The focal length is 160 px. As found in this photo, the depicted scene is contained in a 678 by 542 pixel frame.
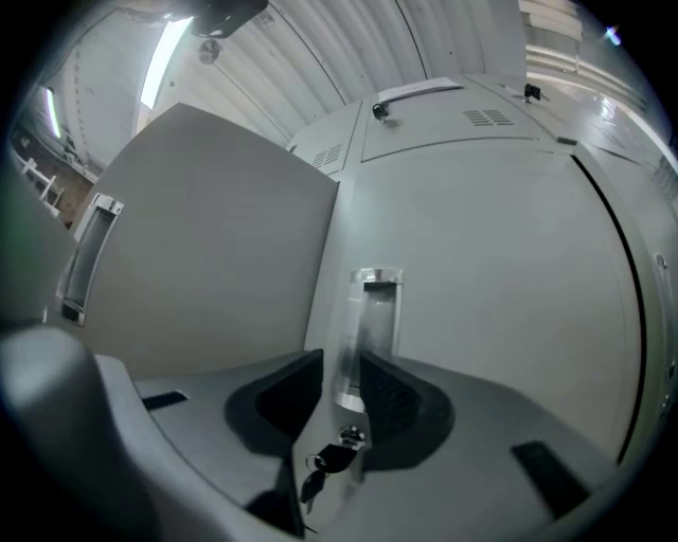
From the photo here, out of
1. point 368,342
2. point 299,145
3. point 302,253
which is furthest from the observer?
point 299,145

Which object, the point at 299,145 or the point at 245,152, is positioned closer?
the point at 245,152

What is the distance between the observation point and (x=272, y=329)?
5.19 inches

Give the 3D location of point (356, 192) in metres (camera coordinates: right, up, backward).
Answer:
(0.019, 0.097, -0.184)

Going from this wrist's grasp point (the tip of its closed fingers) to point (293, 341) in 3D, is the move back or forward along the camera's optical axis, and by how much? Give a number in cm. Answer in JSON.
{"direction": "forward", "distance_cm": 3.5}

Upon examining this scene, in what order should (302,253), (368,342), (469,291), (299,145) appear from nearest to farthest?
1. (469,291)
2. (368,342)
3. (302,253)
4. (299,145)

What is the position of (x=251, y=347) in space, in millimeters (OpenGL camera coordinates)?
(-76, -65, -118)

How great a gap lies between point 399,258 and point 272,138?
2.090 meters

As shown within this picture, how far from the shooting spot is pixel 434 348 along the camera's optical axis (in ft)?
0.339

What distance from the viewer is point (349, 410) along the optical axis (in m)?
0.111

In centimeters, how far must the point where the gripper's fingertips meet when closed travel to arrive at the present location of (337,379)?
4.1

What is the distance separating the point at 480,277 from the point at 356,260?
10.0 centimetres

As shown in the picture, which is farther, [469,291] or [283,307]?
[283,307]

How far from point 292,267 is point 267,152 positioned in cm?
14.0

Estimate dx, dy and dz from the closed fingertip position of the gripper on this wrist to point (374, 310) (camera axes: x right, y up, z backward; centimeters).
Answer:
(3.4, 2.1, -1.9)

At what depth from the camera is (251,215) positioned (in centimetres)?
13.5

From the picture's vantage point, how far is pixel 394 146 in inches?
7.34

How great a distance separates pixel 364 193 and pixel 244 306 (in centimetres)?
17.2

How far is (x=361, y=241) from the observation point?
151 mm

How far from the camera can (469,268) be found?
9.4 cm

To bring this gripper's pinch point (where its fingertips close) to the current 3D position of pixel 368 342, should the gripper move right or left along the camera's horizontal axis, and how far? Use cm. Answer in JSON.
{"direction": "right", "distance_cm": 2.9}

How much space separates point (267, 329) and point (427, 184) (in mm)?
205

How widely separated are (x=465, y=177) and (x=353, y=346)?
0.620 feet

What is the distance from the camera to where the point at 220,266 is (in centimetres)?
11.4

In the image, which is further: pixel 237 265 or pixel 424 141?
pixel 424 141

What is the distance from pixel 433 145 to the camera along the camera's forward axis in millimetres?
153

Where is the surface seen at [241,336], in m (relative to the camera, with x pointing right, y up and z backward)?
(-0.083, -0.054, -0.115)
